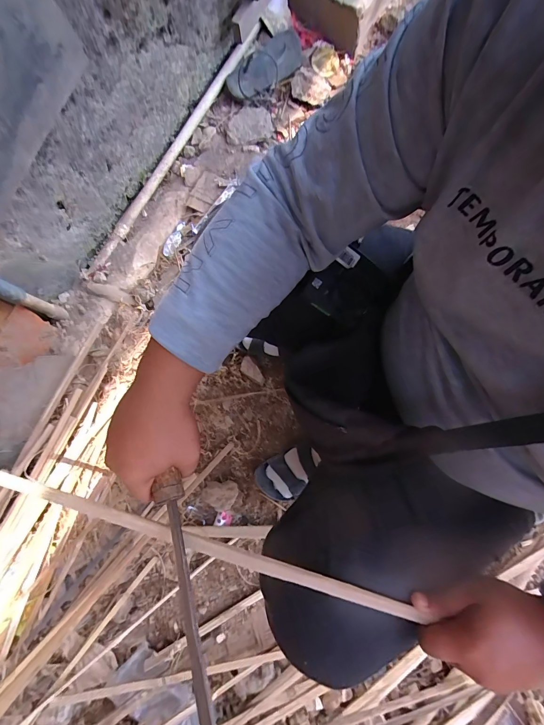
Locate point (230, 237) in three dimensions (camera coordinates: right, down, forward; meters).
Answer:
(-0.037, -0.110, 0.279)

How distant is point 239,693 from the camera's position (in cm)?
61.5

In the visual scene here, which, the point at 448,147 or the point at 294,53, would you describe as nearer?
the point at 448,147

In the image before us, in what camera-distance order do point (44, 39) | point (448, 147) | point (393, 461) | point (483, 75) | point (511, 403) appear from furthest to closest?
point (44, 39), point (393, 461), point (511, 403), point (448, 147), point (483, 75)

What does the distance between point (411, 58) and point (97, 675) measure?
104.7 cm

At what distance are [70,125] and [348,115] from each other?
1.960 ft

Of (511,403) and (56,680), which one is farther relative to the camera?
(56,680)

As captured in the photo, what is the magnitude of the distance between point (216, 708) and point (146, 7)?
4.704 ft

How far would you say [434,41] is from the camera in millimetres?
191

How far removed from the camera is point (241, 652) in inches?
25.15

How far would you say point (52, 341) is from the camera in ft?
2.381

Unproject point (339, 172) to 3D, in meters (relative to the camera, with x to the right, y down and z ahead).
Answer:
(0.054, -0.152, 0.253)

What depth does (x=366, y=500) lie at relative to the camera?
0.369m

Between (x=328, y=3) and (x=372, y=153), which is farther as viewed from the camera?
(x=328, y=3)

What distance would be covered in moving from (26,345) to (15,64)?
48.8 cm

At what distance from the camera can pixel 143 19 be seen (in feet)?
2.118

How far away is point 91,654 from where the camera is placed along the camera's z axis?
0.636 m

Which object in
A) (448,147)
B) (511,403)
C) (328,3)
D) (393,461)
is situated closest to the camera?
(448,147)

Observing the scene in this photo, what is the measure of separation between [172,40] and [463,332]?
0.929 meters

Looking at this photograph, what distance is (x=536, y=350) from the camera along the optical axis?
212 mm

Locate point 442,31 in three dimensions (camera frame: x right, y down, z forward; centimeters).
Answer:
(9.9, -19.3, 18.5)

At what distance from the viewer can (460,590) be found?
0.318m

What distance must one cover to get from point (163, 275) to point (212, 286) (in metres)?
0.571
